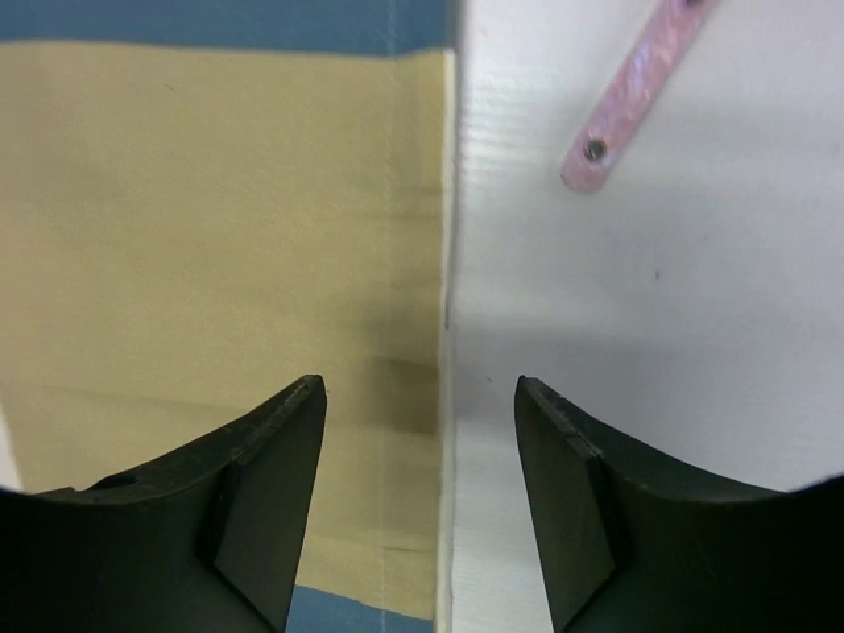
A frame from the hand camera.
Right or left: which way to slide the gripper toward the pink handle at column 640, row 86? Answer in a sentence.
From the hand's current position, the pink handle at column 640, row 86 is to the right.
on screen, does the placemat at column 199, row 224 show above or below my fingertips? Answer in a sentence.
In the picture, the placemat at column 199, row 224 is above the fingertips.
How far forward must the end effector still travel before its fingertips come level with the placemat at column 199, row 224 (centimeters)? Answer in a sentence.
Along the gripper's pointing direction, the placemat at column 199, row 224 lies ahead of the fingertips by 5.9 cm.
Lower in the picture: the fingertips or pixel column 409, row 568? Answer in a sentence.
Pixel column 409, row 568 is lower in the picture.
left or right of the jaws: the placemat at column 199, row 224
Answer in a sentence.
From the hand's current position, the placemat at column 199, row 224 is to the left.
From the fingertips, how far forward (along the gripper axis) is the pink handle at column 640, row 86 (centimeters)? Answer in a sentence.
To be level with the pink handle at column 640, row 86, the gripper must still advance 6.8 cm.
